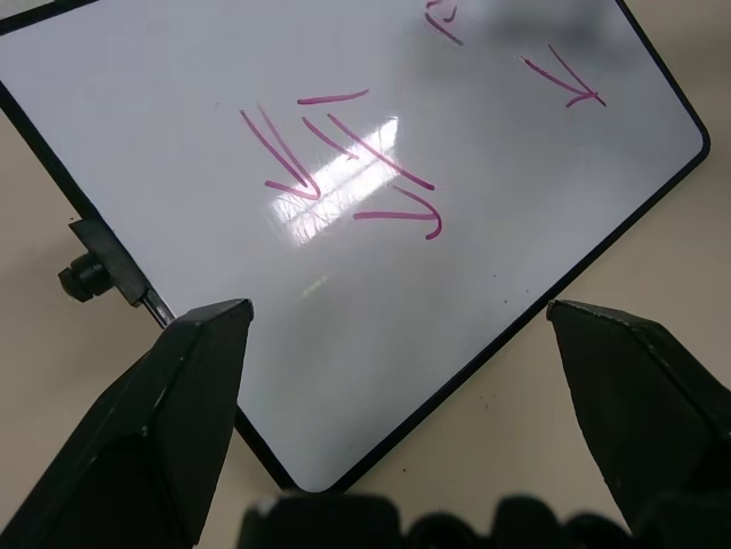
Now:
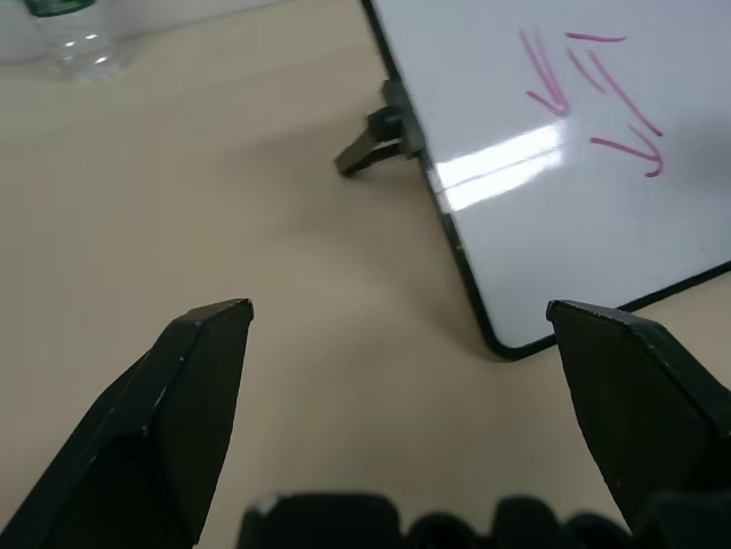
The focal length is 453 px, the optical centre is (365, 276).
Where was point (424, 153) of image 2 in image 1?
[150, 295]
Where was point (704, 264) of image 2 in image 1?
[510, 316]
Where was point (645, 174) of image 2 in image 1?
[426, 237]
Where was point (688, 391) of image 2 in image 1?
on the gripper
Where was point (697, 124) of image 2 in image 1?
[468, 165]
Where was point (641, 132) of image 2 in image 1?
[410, 191]
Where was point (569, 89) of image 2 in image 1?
[316, 166]
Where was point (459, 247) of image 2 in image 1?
hidden
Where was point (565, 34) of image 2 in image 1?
[298, 102]
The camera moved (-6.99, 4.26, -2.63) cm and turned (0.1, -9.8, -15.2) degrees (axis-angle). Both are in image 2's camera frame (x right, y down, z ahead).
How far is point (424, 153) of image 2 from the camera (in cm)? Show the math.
Same point in image 1: (150, 295)
Lens distortion: small
With the camera's turn undone = (150, 295) rotated by (-0.1, 9.8, 15.2) degrees = (240, 251)
Disparity in x = 240 − 424 = -184 px
Pixels from centre = 240 − 365 = -125 px
Depth = (focal length × move right − pixels from centre × move ahead) / disparity = (453 × (-6.99) − (-125) × (-2.63)) / (-184) = (-3166.47 − 328.75) / (-184) = -3495.22 / (-184) = 19.0 cm
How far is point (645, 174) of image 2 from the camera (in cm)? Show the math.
Same point in image 1: (426, 237)
Lens distortion: small
With the camera's turn undone = (426, 237) rotated by (-0.1, 9.8, 15.2) degrees = (515, 265)
Disparity in x = 515 − 645 = -130 px
Pixels from centre = 515 − 365 = 150 px
Depth = (focal length × move right − pixels from centre × move ahead) / disparity = (453 × (-6.99) − 150 × (-2.63)) / (-130) = (-3166.47 − (-394.5)) / (-130) = -2771.97 / (-130) = 21.3 cm
